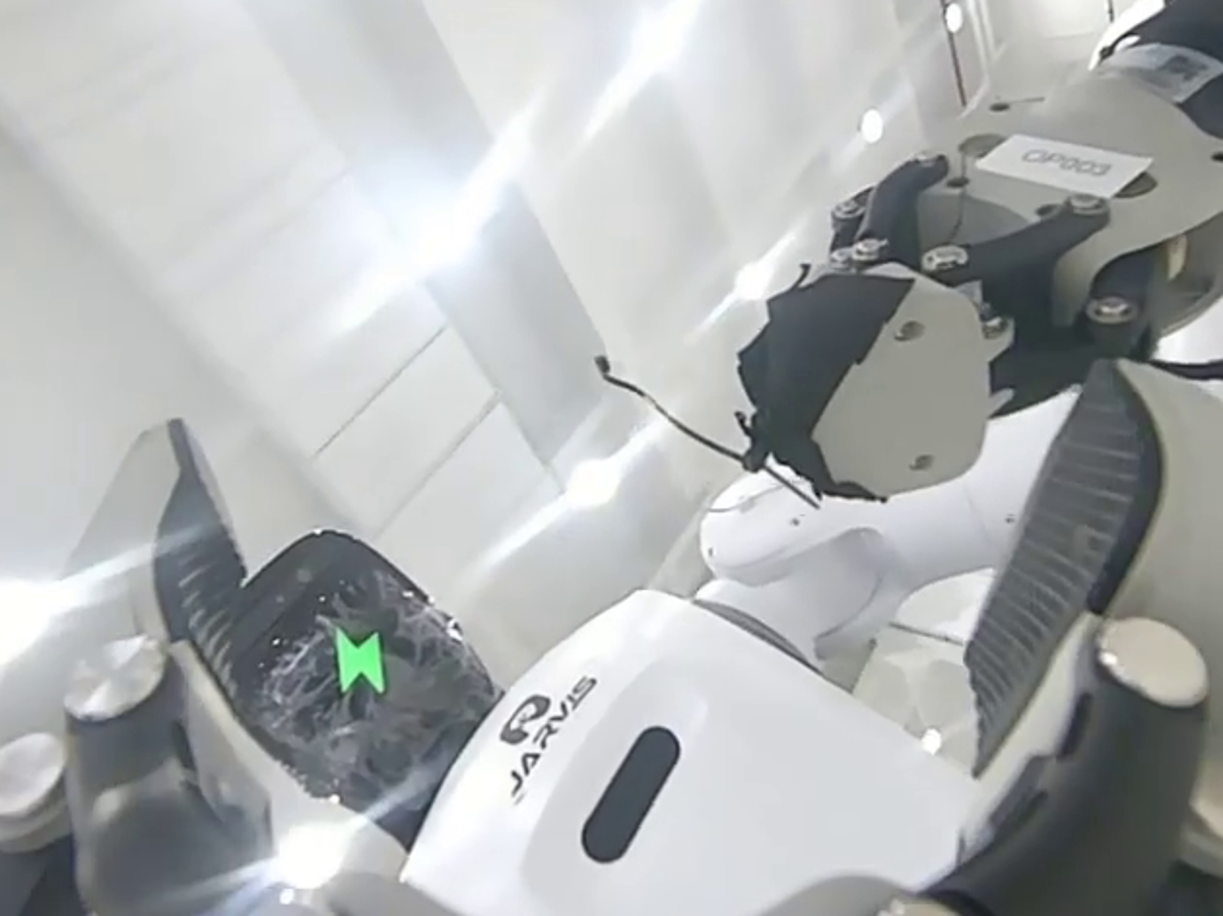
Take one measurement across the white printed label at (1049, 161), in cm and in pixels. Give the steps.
Real size: about 3.1 cm
Edges: (992, 149), (1132, 179)
Size in the image = sqrt((1132 - 992)^2 + (179 - 149)^2) = 143 px
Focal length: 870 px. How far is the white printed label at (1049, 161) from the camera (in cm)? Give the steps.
Distance from the camera = focal length * real size / size in the image = 870 * 3.1 / 143 = 18.9 cm
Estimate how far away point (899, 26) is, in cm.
748.7
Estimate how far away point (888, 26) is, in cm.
741.1
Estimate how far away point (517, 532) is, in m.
5.685
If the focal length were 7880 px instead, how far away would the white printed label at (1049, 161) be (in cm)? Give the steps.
Distance from the camera = focal length * real size / size in the image = 7880 * 3.1 / 143 = 170.8 cm
